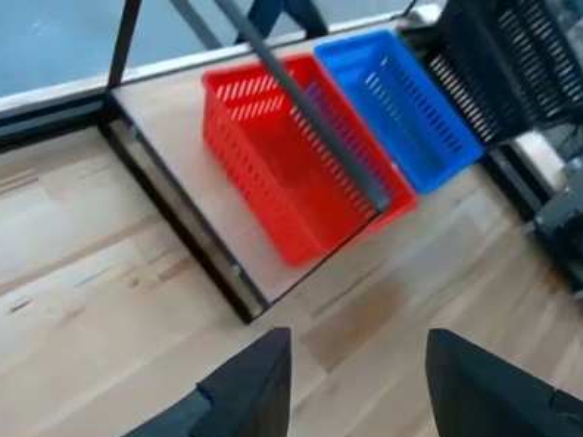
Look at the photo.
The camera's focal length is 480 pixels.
(1) how far forward along the gripper's pointing direction is the red basket @ [256, 162] relative to the finger tips
(in cm) Answer in a sentence.
Solution: The remaining forward travel before the fingers are even with the red basket @ [256, 162] is 23.0 cm.
(2) The gripper tips — how far from the blue basket @ [401, 103] (cm)? Answer in a sentence.
Solution: The Euclidean distance from the gripper fingertips to the blue basket @ [401, 103] is 42.1 cm.
(3) As viewed from the wrist camera, by how much is the red basket @ [256, 162] above or below the gripper's line (cm)? Answer in a sentence.
Solution: In the eye-in-hand camera, the up/down gap between the gripper's aim and the red basket @ [256, 162] is 1.3 cm up.
(4) What's the left-right separation from the fingertips to the red basket @ [256, 162] (cm)? Answer in a sentence.
Solution: To line the gripper up with the red basket @ [256, 162], it needs to move 5.6 cm left.
